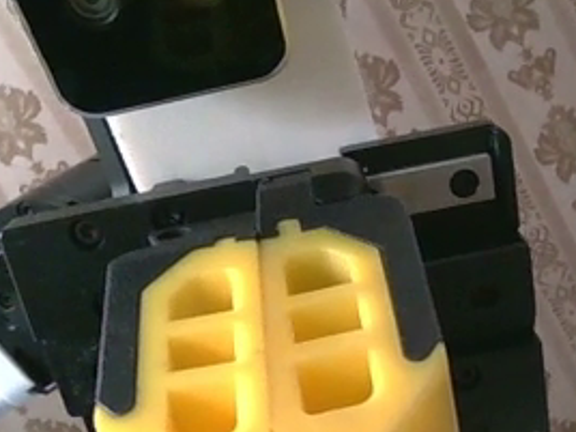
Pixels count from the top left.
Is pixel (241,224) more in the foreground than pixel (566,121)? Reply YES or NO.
YES.
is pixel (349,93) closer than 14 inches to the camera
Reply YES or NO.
YES.
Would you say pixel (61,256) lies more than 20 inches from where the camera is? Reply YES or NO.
NO.
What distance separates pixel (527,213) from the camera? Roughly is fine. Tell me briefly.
Relative to the camera, pixel (527,213) sits at a depth of 31 inches.
